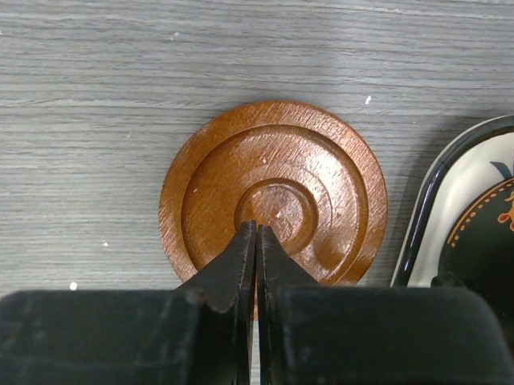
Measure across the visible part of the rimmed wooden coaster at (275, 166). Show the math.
Actual size ≈ 10.5 cm
Edges: (163, 189), (386, 194)
Size in the image = √((386 − 163)² + (194 − 189)²) = 223 px
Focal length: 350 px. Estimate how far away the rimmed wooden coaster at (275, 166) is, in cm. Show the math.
Depth = focal length × actual size ÷ size in the image = 350 × 10.5 ÷ 223 = 16.5 cm
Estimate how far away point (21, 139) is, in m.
0.16
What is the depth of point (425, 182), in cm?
16.5
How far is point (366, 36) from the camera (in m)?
0.16
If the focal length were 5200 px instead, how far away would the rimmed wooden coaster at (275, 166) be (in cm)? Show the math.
Depth = focal length × actual size ÷ size in the image = 5200 × 10.5 ÷ 223 = 244.8 cm
